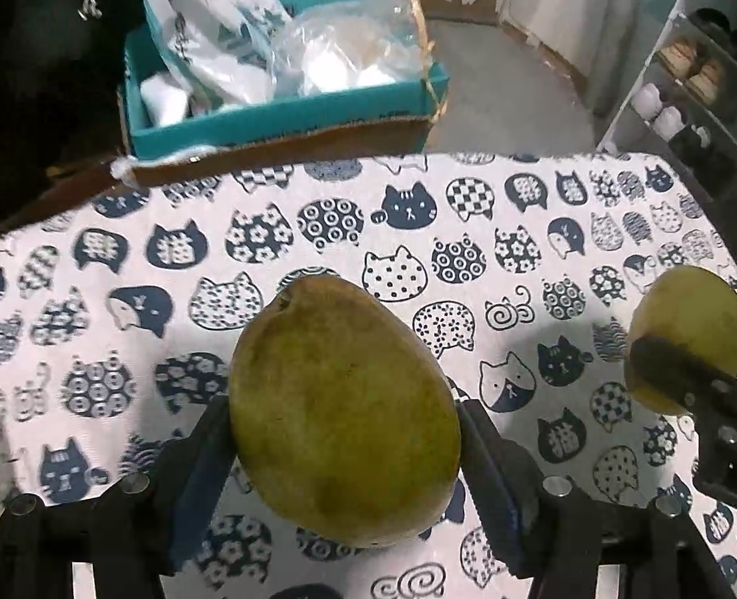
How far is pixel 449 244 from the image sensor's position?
0.908ft

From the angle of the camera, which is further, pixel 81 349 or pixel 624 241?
pixel 624 241

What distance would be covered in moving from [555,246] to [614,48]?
126.2 centimetres

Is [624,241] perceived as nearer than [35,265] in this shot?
No

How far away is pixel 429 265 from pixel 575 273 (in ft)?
0.409

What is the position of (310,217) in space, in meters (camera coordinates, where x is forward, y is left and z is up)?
(0.253, 0.036, 0.052)

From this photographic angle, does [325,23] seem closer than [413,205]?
No

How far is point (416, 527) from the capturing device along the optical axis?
0.306ft

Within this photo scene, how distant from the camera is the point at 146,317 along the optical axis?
0.206m

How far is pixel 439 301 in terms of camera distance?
10.20 inches

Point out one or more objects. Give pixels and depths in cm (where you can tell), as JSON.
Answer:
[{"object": "green mango", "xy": [347, 421], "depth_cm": 8.4}, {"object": "shoe rack", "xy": [707, 67]}, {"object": "teal box", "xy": [280, 117], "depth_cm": 36.7}, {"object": "cat-print tablecloth", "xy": [133, 307], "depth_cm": 20.4}]

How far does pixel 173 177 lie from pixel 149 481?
14.44 inches

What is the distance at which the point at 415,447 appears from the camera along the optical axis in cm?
8.7

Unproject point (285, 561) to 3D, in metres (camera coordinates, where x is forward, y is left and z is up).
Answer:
(0.166, 0.038, -0.127)

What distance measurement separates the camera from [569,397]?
0.801ft

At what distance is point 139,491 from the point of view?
0.216 ft

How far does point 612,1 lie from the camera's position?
902 millimetres

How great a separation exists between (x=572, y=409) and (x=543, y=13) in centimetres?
174.1
